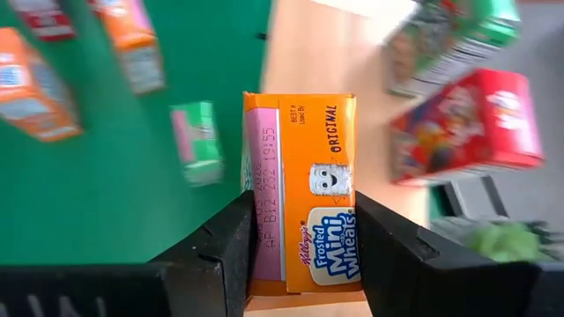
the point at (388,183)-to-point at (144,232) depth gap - 2.5 inches.
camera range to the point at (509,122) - 7.8 inches.
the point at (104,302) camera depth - 1.4 inches.
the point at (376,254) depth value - 3.1 inches.
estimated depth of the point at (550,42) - 78.6 inches.
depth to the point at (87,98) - 15.4 inches.
